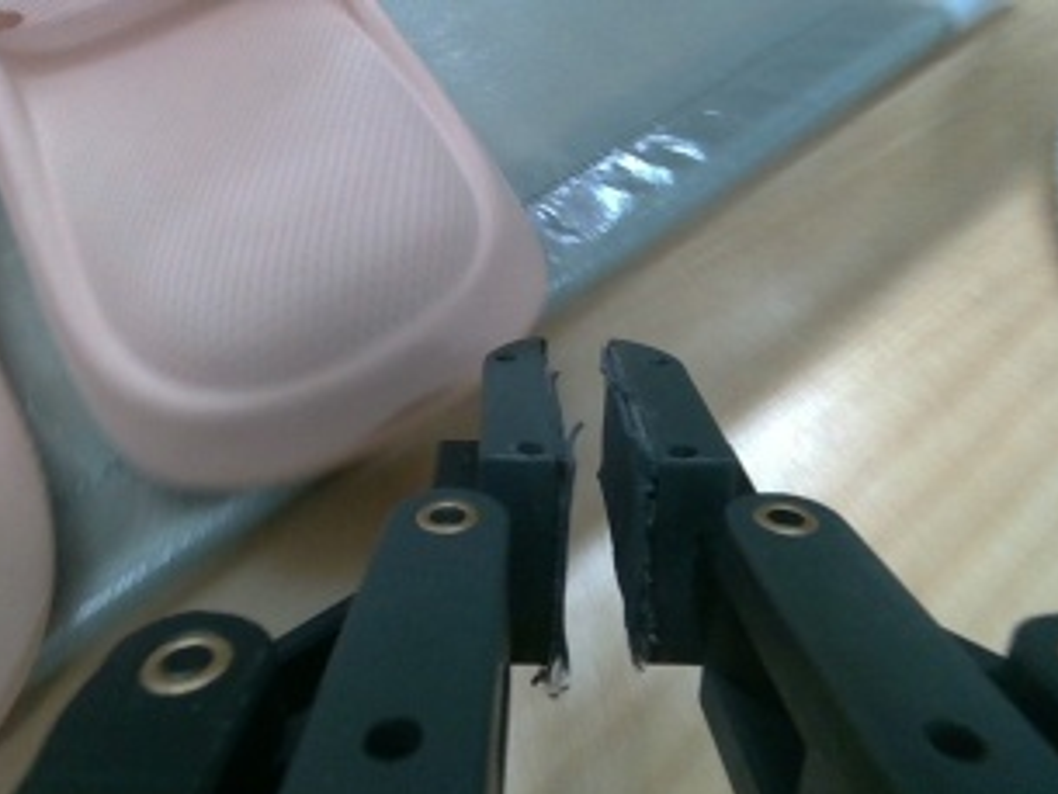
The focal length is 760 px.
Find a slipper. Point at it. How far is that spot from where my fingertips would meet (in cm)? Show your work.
Where the fingertips would meet: pixel (594, 429), depth ≈ 11.2 cm
Slipper: pixel (286, 254), depth ≈ 12.5 cm
Ahead = object depth - fingertip depth = 12.5 - 11.2 = 1.3 cm
Right of the fingertips ≈ -5.0 cm
Down from the fingertips ≈ -2.9 cm
Distance = √(ahead² + right² + down²) = √(1.3² + (-5.0)² + (-2.9)²) = 5.9 cm
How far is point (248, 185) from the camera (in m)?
0.135
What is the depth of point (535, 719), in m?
0.122
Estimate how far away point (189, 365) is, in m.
0.115
